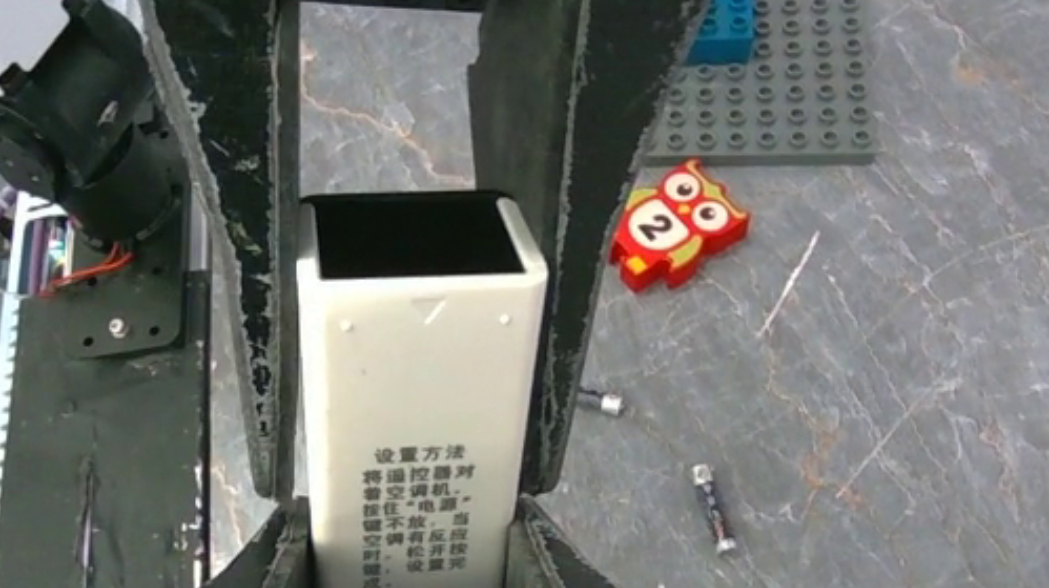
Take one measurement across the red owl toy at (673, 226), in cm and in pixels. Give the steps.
Physical size ≈ 7.1 cm
Edges: (621, 267), (724, 187)
Size in the image = sqrt((724 - 621)^2 + (267 - 187)^2) = 130 px
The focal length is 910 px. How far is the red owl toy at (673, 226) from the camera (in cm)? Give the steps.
Distance = focal length * physical size / size in the image = 910 * 7.1 / 130 = 49.7 cm
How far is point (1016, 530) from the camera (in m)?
0.404
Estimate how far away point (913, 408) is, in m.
0.432
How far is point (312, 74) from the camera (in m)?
0.580
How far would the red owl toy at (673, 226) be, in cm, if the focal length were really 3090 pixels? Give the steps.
Distance = focal length * physical size / size in the image = 3090 * 7.1 / 130 = 168.8 cm
